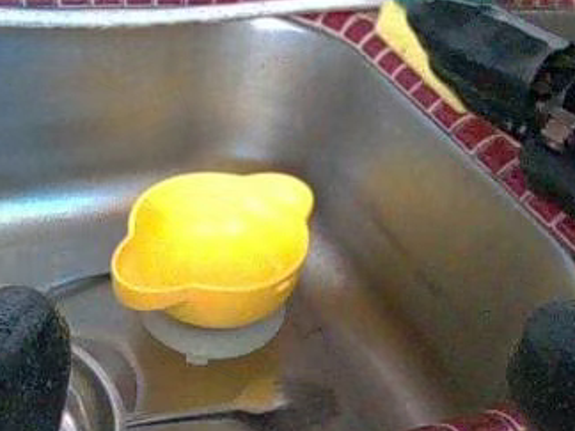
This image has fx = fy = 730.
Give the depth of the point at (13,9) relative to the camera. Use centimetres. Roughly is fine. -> 39 cm
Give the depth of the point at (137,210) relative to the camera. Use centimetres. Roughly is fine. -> 41 cm
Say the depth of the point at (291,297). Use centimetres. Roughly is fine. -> 46 cm
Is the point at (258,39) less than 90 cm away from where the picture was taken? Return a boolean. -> true
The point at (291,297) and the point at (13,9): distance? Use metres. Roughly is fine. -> 0.23 m
